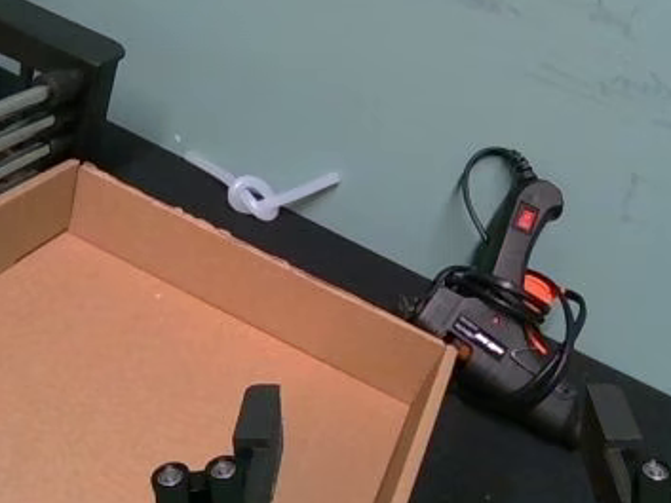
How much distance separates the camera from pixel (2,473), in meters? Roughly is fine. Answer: 0.27 meters or so.
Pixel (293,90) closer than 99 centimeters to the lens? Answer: yes
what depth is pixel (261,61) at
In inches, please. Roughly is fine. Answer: 17 inches.
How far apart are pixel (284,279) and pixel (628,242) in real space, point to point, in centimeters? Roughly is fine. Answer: About 18 centimeters.
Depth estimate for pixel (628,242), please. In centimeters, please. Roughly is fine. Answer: Maybe 39 centimeters.
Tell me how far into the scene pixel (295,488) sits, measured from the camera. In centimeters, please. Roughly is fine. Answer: It's about 30 centimeters away.
